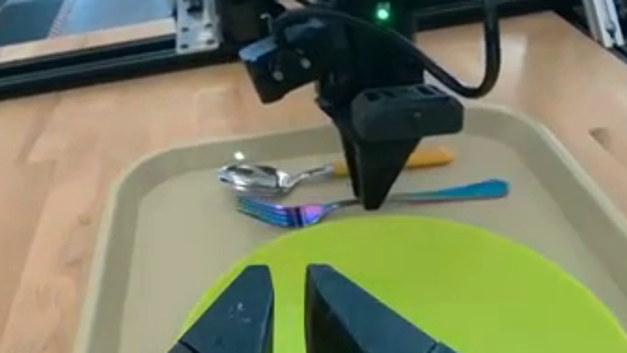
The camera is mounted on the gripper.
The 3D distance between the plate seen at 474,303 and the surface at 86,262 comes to 0.282 meters.
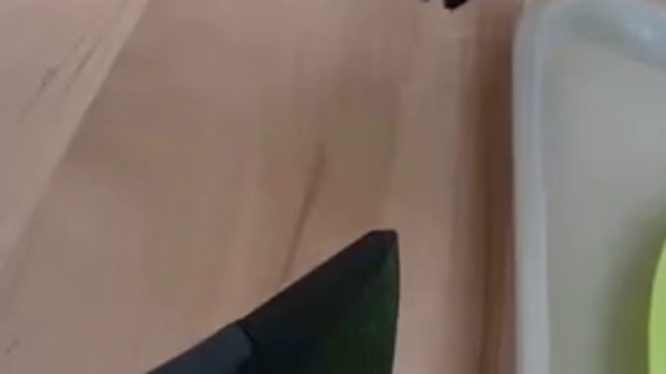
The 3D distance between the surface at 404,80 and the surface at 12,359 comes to 0.149 meters.
